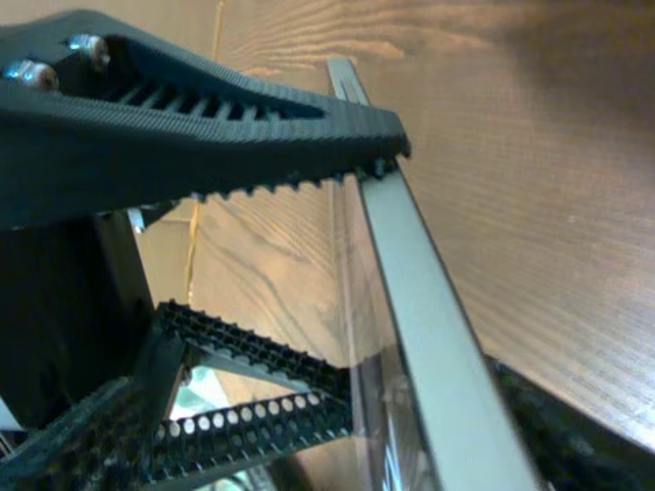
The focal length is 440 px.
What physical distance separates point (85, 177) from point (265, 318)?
0.458 m

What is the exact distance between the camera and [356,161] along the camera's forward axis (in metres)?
0.076

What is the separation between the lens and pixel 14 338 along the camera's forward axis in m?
0.078

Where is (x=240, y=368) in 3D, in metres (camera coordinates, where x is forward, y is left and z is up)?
(0.141, 0.028, -0.040)

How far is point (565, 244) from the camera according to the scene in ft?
0.693

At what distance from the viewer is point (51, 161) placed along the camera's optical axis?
55mm

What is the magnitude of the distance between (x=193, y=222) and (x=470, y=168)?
620 mm

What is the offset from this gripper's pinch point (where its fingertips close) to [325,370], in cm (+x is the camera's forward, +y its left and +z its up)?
(4.0, -0.8, -0.3)

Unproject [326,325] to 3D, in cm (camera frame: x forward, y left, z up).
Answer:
(38.9, 0.2, -7.0)

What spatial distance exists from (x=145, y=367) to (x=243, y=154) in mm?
100

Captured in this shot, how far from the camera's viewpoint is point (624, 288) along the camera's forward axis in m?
0.190

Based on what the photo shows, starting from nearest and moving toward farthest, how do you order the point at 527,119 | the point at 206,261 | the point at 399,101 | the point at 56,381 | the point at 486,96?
the point at 56,381 < the point at 527,119 < the point at 486,96 < the point at 399,101 < the point at 206,261

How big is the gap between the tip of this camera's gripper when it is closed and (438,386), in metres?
0.054

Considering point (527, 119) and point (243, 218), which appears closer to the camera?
point (527, 119)

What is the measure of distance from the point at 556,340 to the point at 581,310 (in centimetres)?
1.9

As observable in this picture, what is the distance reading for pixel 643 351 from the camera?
0.184 metres

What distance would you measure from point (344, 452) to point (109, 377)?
0.277 m

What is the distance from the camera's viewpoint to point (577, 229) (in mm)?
207

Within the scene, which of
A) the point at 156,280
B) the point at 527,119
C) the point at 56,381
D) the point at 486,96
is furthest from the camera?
the point at 156,280

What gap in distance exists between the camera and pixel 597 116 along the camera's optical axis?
202 millimetres

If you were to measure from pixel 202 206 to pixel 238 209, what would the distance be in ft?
0.604

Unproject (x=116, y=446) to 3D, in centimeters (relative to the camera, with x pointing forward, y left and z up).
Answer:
(8.7, 4.4, -4.2)

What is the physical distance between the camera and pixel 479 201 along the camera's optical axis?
25.3cm

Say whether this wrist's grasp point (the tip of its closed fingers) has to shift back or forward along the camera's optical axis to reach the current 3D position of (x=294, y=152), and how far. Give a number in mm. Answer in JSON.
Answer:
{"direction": "back", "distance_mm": 25}

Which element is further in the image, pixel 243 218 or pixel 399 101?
pixel 243 218

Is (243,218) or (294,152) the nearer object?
(294,152)

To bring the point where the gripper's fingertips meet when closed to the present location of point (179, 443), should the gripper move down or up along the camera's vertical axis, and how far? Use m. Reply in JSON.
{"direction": "down", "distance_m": 0.020}
